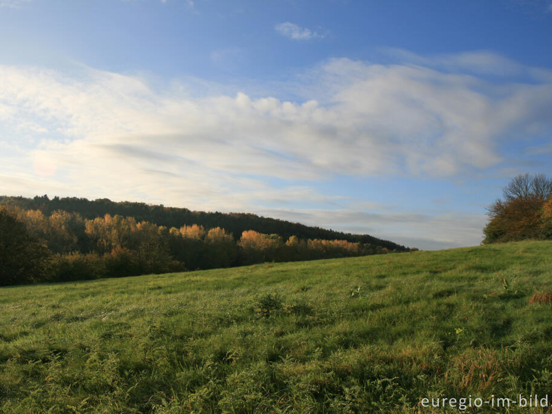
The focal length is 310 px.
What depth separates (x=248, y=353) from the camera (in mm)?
5315

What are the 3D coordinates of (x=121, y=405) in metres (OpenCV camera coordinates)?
(-2.13, 2.73, 4.28)

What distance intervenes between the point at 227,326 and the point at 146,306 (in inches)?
159

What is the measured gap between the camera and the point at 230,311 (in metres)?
7.83

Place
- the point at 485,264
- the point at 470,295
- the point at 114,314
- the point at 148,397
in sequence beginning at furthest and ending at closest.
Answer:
1. the point at 485,264
2. the point at 114,314
3. the point at 470,295
4. the point at 148,397

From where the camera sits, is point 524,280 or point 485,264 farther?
point 485,264

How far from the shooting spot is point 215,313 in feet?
25.3

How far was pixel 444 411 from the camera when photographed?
143 inches

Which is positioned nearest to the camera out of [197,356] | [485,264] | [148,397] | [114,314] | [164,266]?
[148,397]

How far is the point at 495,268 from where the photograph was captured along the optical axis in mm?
11394

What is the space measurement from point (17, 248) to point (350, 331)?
36697mm

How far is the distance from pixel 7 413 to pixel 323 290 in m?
7.46

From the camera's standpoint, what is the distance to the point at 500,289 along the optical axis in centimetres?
768

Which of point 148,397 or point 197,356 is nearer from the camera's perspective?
point 148,397

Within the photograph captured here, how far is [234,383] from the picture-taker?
4.47 meters

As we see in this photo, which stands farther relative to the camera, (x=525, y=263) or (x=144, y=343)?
(x=525, y=263)

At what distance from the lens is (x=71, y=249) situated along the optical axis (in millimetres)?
55861

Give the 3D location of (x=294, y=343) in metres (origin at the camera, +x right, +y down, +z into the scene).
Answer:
(0.33, 2.43, 5.57)

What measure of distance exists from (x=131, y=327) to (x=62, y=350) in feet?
4.54

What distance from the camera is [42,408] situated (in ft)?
14.5

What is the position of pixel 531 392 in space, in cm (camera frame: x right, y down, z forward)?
(308, 224, 384)

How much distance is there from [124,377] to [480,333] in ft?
19.2

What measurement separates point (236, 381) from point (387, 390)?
6.75 ft
